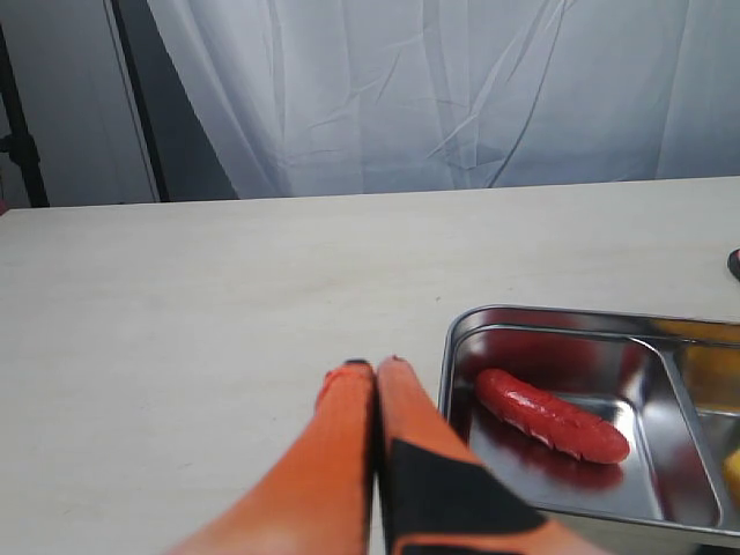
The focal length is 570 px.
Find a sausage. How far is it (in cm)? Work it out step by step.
Pixel: (563, 427)
Endpoints: (540, 441), (560, 399)
Apparent span = sqrt((560 - 540)^2 + (441 - 399)^2) = 47 px
Actual span: about 2.8 cm
Distance = focal length * actual span / apparent span = 570 * 2.8 / 47 = 34.0 cm
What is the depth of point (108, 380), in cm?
42.6
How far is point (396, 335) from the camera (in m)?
0.455
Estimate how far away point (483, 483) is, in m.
0.073
